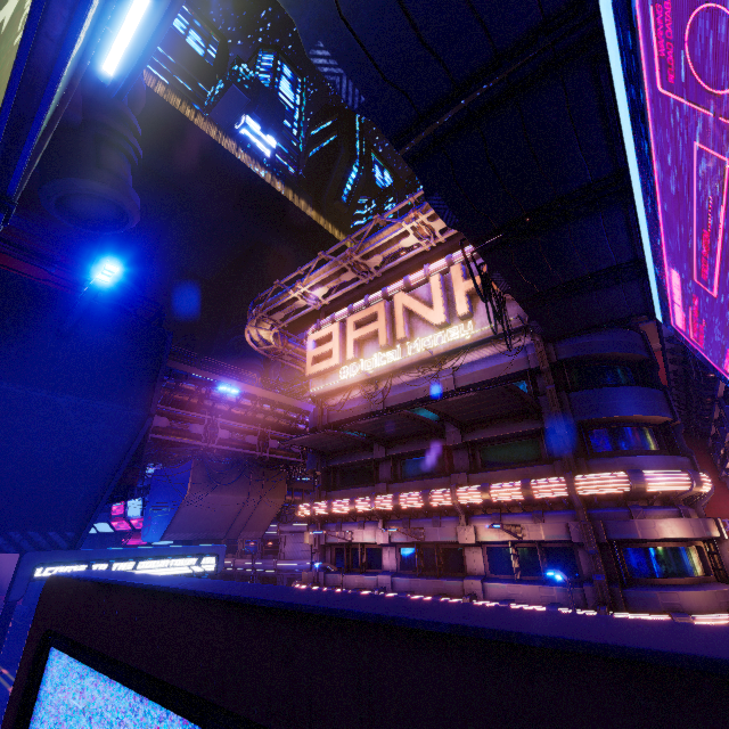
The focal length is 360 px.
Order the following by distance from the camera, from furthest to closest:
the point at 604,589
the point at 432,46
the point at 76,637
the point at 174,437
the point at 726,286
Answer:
the point at 174,437, the point at 604,589, the point at 726,286, the point at 432,46, the point at 76,637

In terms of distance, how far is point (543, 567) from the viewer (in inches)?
611

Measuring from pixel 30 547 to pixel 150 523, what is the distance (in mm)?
25294

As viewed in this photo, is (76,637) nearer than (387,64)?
Yes

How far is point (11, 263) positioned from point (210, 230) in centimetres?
3336

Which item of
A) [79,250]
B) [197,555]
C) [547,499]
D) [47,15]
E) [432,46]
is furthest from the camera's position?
[79,250]

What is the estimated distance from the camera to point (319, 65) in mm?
7000

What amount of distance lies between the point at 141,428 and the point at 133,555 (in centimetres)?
358

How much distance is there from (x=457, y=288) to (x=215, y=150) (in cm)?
7282

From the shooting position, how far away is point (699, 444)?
101 feet

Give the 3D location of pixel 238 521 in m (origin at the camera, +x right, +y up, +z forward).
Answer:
(-11.82, -14.70, 34.22)

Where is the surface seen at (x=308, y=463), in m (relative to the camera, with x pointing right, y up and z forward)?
(-4.12, -7.21, 26.66)

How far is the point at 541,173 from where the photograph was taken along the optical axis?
9336 mm

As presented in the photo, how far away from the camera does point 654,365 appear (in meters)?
17.7

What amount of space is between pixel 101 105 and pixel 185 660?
52.8 feet

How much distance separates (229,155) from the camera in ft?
245

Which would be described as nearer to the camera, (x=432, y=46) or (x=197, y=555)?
(x=432, y=46)

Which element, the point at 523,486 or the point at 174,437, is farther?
the point at 174,437

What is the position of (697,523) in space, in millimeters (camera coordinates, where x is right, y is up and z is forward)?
(12661, -6038, 13852)

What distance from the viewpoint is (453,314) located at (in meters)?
20.7

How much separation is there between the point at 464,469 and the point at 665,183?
1485 centimetres

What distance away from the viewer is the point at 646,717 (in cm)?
50

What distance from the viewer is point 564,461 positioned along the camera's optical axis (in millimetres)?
15609
